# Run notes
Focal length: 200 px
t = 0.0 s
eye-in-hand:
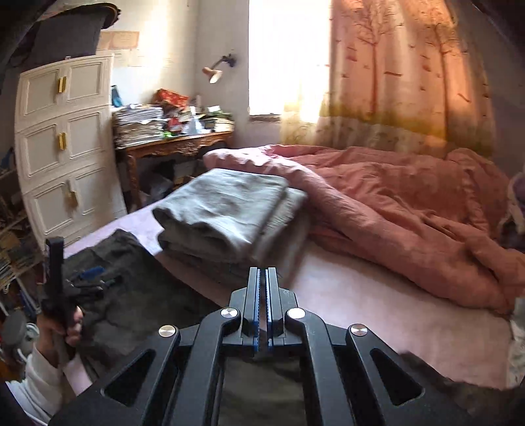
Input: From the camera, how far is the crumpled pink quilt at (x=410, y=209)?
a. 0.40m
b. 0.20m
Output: a. 0.40m
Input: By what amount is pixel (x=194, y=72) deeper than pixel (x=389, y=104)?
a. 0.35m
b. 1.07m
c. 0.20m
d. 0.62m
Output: d. 0.62m
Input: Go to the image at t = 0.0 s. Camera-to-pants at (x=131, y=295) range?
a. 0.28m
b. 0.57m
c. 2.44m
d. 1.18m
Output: a. 0.28m
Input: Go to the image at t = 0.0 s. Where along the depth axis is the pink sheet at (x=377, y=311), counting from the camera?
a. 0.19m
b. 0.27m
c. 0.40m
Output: b. 0.27m
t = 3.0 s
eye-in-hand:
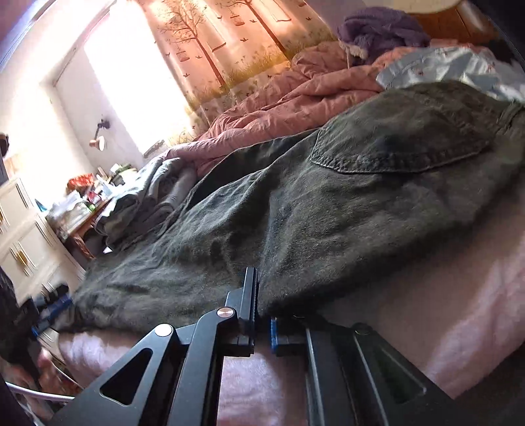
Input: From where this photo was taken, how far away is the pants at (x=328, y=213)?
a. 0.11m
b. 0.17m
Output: a. 0.11m
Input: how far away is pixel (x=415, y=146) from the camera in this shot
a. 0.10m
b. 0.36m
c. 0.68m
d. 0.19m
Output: a. 0.10m
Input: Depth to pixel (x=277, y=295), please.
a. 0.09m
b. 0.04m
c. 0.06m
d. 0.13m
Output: a. 0.09m
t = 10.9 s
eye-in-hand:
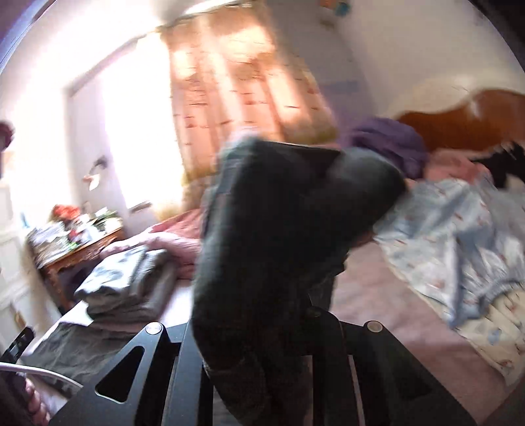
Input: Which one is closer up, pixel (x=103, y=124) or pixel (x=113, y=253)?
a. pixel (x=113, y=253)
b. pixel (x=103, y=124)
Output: a. pixel (x=113, y=253)
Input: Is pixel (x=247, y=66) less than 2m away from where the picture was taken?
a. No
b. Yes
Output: b. Yes
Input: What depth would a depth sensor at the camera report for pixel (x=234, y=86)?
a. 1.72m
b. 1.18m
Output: b. 1.18m
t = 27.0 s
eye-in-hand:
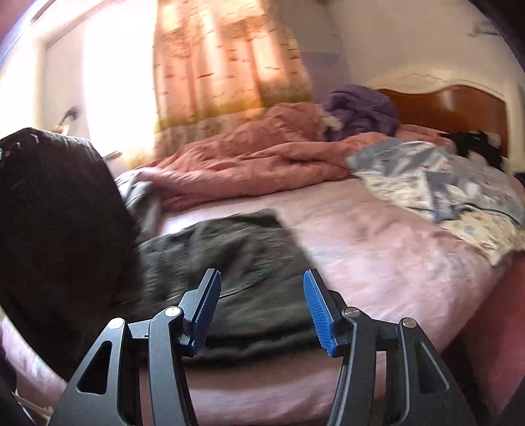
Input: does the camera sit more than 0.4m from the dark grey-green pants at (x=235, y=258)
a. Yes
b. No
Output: b. No
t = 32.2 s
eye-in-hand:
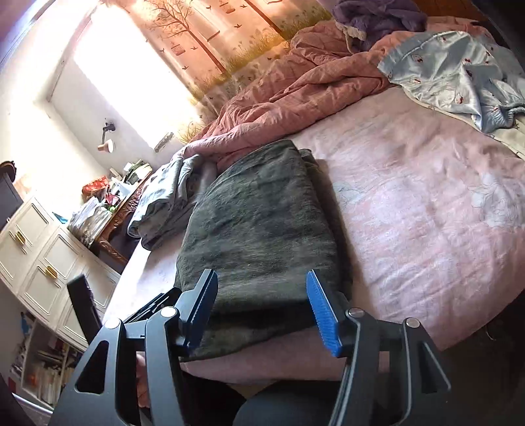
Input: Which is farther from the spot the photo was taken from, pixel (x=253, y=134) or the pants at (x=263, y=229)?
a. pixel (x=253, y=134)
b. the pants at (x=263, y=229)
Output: a. pixel (x=253, y=134)
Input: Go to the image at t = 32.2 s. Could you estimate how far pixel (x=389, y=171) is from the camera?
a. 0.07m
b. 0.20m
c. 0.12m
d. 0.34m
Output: b. 0.20m
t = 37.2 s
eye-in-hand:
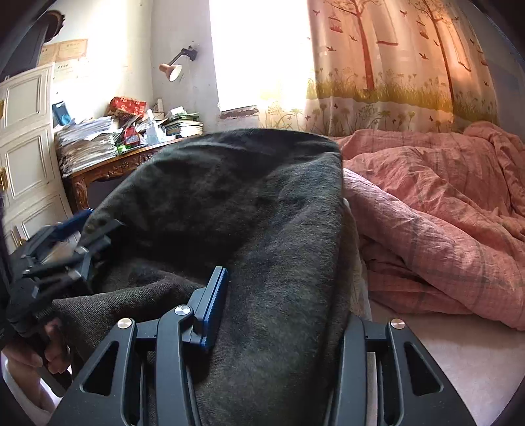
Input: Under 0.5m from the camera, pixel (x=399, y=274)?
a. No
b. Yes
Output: b. Yes
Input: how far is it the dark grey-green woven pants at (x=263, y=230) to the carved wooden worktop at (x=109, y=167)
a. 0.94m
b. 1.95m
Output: a. 0.94m
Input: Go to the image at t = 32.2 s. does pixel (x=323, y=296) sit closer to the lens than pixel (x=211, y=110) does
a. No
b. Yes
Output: b. Yes
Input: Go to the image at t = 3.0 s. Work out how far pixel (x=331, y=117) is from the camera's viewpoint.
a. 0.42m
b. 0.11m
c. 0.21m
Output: a. 0.42m
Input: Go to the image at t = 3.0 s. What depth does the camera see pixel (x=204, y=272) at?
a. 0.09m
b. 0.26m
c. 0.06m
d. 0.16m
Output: d. 0.16m
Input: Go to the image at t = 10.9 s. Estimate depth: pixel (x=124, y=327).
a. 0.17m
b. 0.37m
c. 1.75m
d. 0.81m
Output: b. 0.37m
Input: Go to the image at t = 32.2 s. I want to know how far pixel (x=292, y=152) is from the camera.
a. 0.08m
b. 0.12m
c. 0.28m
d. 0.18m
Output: c. 0.28m
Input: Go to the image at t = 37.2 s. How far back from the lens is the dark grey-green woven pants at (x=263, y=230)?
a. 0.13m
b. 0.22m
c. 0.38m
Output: a. 0.13m
